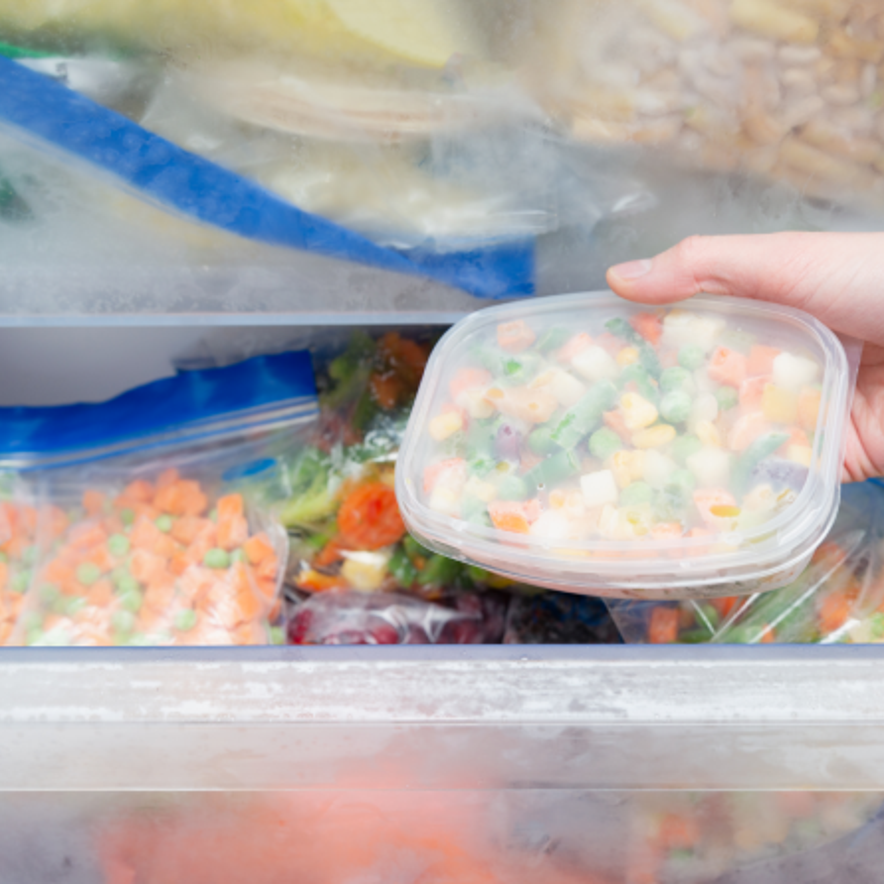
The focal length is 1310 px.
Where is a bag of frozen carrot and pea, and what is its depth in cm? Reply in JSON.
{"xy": [100, 510], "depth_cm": 58.7}
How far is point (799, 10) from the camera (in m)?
0.43
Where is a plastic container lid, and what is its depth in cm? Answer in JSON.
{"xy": [631, 446], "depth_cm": 43.0}
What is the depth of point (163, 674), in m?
0.41
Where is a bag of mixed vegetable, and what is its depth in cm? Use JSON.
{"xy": [849, 585], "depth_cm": 51.6}
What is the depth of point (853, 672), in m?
0.41
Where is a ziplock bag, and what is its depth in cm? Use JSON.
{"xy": [203, 189], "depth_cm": 46.8}
